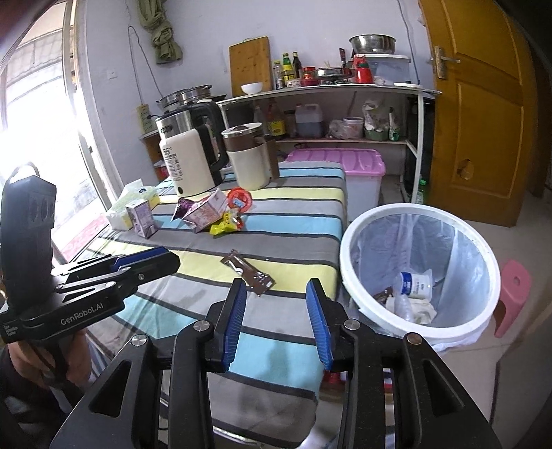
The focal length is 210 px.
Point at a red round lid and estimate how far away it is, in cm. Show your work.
Location: (240, 200)
Endpoints: (227, 194), (251, 205)
Size in pixels = √((251 − 227)² + (205 − 194)²) = 26 px
Actual size ≈ 4.9 cm
Depth = focal length × actual size ÷ size in pixels = 210 × 4.9 ÷ 26 = 39.6 cm
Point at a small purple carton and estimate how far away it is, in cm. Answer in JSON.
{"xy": [141, 219], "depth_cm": 35.7}
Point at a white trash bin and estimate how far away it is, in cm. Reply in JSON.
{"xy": [345, 249], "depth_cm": 25.8}
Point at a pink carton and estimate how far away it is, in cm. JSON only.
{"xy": [204, 212], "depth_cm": 33.0}
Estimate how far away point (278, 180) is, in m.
0.473
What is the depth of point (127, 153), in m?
1.163
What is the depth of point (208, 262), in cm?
29.3
